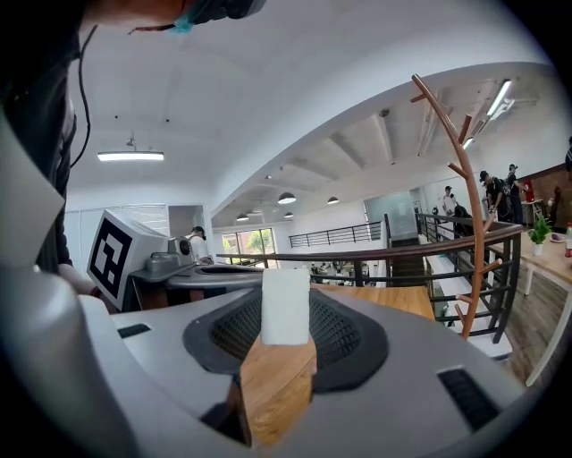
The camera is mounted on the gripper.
how far away is the block @ (287,308) from the camera in this shot
No need to be exact.
=> ~0.1m
From the camera's point of view, is the spot at pixel (205,190) or the spot at pixel (221,218) farther away?
=> the spot at pixel (221,218)
Give me the depth of the spot at pixel (218,230). No need to be exact.
=> ~5.6m
Ranking the spot at pixel (312,210) and the spot at pixel (370,119) by distance from the camera, which comes out farther?
=> the spot at pixel (312,210)
Estimate the true distance between the spot at pixel (218,230) and the block @ (287,308). No need to be exact.
=> ~6.3m
What's the as-the-crow-flies distance from the spot at pixel (312,210) to the spot at pixel (390,148)? No need to be exact.
=> ~4.4m
Range to the spot at pixel (276,212)? No need to be exact.
=> ~7.1m
